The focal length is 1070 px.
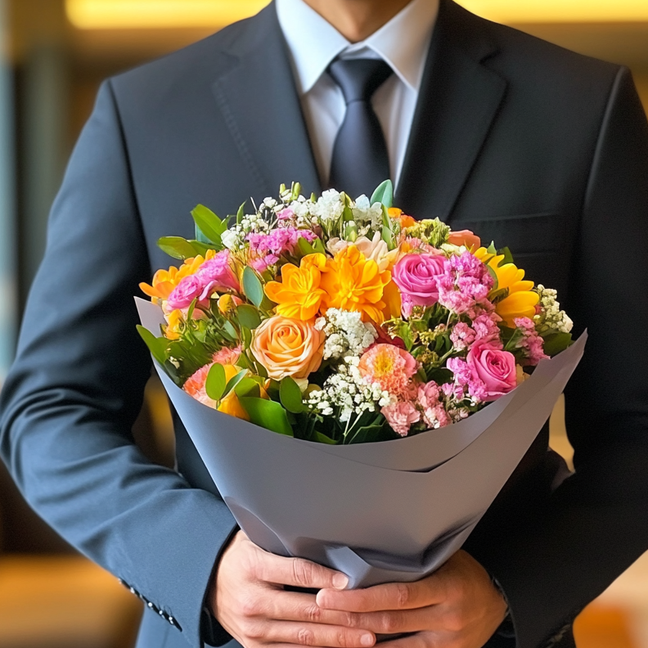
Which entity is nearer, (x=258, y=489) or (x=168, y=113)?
(x=258, y=489)

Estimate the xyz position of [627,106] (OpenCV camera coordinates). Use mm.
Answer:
(339, -243, 1193)

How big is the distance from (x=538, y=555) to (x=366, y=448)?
0.33 meters

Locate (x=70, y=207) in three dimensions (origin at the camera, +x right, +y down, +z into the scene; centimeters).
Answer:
(-28, -13, 121)

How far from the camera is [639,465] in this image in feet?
3.63

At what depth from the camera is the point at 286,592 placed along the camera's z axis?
3.01ft

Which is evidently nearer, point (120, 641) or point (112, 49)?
point (120, 641)

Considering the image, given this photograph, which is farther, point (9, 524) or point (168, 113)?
point (9, 524)

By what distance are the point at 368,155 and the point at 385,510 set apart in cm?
46

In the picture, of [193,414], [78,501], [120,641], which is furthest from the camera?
[120,641]

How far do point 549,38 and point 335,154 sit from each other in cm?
770

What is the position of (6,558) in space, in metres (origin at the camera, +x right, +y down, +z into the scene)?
(-1.24, 0.91, 4.22)

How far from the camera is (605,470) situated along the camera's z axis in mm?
1111

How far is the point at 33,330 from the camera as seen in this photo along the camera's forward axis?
47.2 inches

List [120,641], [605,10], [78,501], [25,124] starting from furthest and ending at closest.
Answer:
[605,10], [25,124], [120,641], [78,501]

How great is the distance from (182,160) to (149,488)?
14.6 inches

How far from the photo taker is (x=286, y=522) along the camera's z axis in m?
0.85

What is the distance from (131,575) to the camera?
106 centimetres

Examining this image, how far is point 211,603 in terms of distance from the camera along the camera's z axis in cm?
100

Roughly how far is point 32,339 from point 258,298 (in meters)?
0.45

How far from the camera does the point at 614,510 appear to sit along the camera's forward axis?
3.53 ft

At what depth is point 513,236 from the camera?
113cm

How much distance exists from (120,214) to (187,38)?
7787mm
